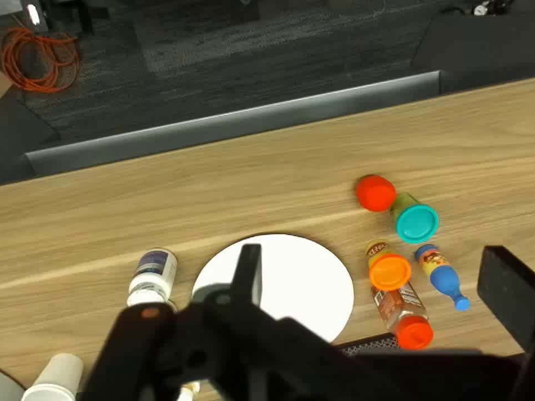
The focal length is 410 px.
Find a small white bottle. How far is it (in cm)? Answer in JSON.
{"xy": [155, 272], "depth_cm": 47.3}
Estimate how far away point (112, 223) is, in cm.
49.8
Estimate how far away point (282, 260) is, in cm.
54.5
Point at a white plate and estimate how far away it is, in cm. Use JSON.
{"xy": [306, 296], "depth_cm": 57.5}
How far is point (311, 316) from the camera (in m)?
0.593
